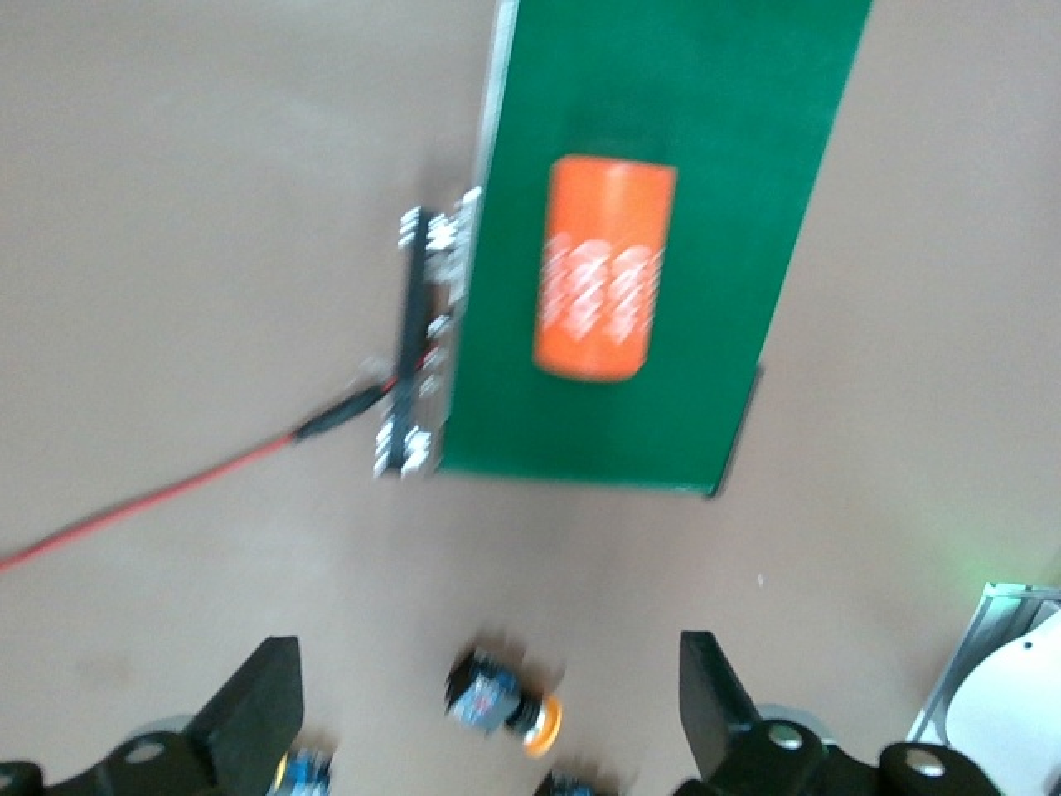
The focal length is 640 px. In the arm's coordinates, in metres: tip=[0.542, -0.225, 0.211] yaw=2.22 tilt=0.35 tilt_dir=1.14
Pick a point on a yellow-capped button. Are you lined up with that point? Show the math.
Yellow-capped button: pixel (499, 702)
Where the gripper would land: (459, 419)
Gap right in the image: about 0.016 m
Gap up in the image: about -0.220 m
Image right, in the arm's axes = (cos(yaw), sin(yaw)) = (cos(2.22), sin(2.22)) = (-0.605, 0.797)
Image up, in the arm's axes = (-sin(yaw), cos(yaw)) = (-0.797, -0.605)
Move = gap right * image right + gap up * image up = 0.016 * (-0.605, 0.797) + (-0.220) * (-0.797, -0.605) = (0.166, 0.146) m
Goal = tip + move = (0.542, -0.225) + (0.166, 0.146) = (0.708, -0.079) m
Distance to move = sqrt(0.166^2 + 0.146^2) = 0.221 m
Lined up (within 0.02 m)? 0.221 >= 0.02, so no
